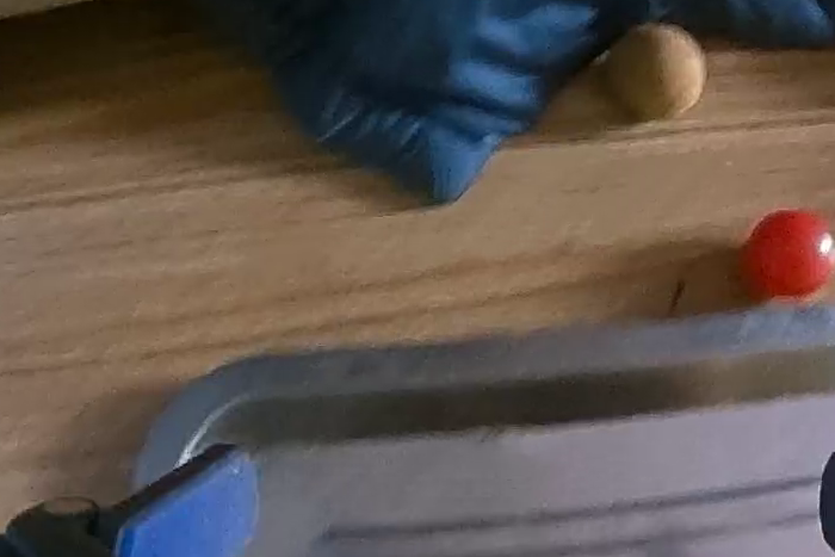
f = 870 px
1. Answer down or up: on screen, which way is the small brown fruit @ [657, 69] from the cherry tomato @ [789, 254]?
up
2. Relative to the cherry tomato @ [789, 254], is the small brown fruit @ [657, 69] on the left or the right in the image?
left
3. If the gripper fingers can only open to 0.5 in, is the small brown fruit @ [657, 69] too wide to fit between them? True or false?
true
